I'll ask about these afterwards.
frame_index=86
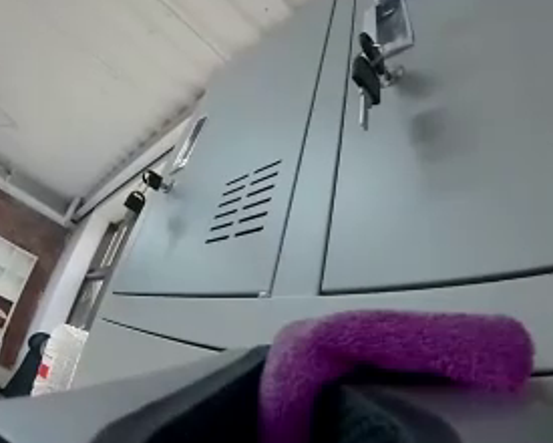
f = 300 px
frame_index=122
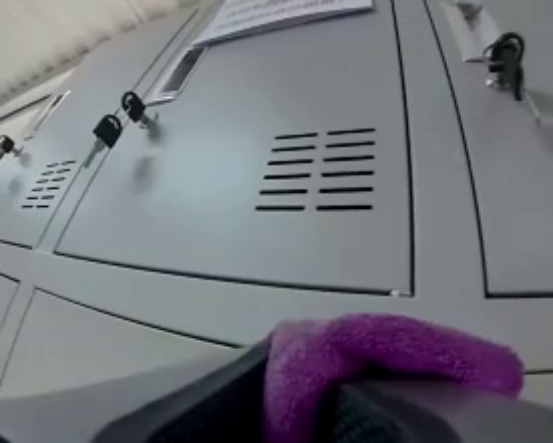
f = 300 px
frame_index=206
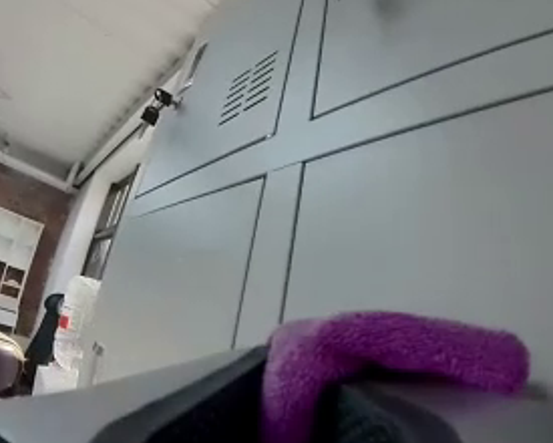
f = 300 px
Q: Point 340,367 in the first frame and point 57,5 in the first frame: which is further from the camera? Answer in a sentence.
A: Of point 340,367 in the first frame and point 57,5 in the first frame, the more distant from the viewpoint is point 57,5 in the first frame.
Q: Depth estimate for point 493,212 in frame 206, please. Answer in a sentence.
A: Relative to the camera, point 493,212 in frame 206 sits at a depth of 3.5 inches.
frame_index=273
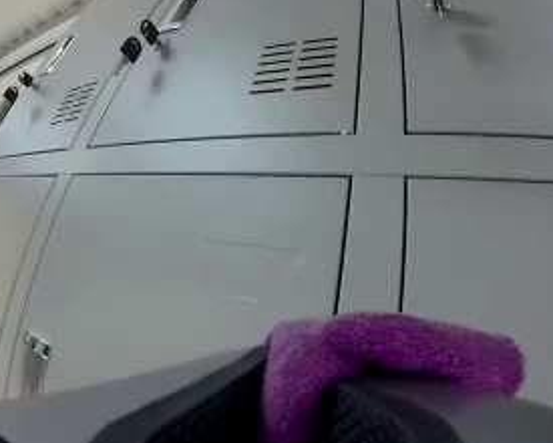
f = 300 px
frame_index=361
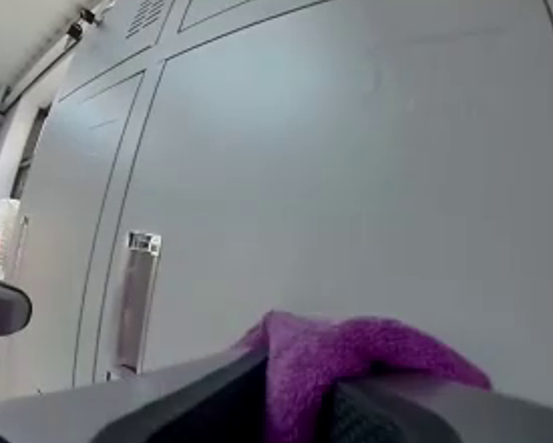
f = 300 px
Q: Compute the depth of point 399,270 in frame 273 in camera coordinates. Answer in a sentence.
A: The distance from the camera to point 399,270 in frame 273 is 5.7 inches.
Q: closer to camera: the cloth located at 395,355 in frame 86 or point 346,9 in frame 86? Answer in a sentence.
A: Looking at the cloth located at 395,355 in frame 86 and point 346,9 in frame 86, the camera sits closer to the cloth located at 395,355 in frame 86.
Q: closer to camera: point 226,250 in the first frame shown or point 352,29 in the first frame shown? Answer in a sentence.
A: Weighing point 226,250 in the first frame shown against point 352,29 in the first frame shown for camera distance, the nearer is point 226,250 in the first frame shown.
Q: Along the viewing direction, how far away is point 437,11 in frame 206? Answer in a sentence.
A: Seen from the camera, point 437,11 in frame 206 lies at a depth of 5.2 inches.
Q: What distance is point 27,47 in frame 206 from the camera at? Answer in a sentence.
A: Point 27,47 in frame 206 sits 72.9 inches from the camera.
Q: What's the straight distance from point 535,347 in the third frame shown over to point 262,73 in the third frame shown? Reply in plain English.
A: Straight-line distance, point 535,347 in the third frame shown to point 262,73 in the third frame shown: 10.2 inches.
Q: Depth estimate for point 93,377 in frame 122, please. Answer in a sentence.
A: Relative to the camera, point 93,377 in frame 122 sits at a depth of 6.0 inches.
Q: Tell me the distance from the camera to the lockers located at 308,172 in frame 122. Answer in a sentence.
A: Along the camera's viewing axis, the lockers located at 308,172 in frame 122 is 6.8 inches out.
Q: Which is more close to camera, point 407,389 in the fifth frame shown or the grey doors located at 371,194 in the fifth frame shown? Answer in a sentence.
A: Of the grey doors located at 371,194 in the fifth frame shown and point 407,389 in the fifth frame shown, the one nearer the lens is point 407,389 in the fifth frame shown.
